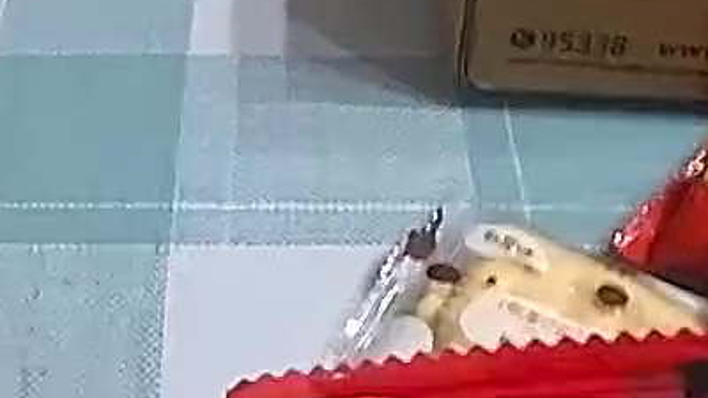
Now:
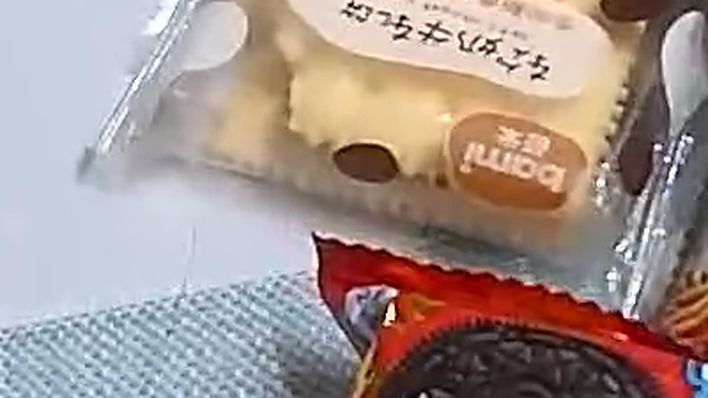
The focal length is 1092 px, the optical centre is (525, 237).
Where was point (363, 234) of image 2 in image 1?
out of view
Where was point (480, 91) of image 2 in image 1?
out of view
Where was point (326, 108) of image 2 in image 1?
out of view
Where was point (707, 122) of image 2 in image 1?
out of view
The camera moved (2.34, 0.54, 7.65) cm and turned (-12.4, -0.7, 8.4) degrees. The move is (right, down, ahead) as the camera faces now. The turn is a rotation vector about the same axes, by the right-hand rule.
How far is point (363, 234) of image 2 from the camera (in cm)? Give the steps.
Same point in image 1: out of view, so can't triangulate
Estimated depth ≈ 15.7 cm
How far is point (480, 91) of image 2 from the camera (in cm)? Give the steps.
Same point in image 1: out of view, so can't triangulate
Estimated depth ≈ 15.1 cm
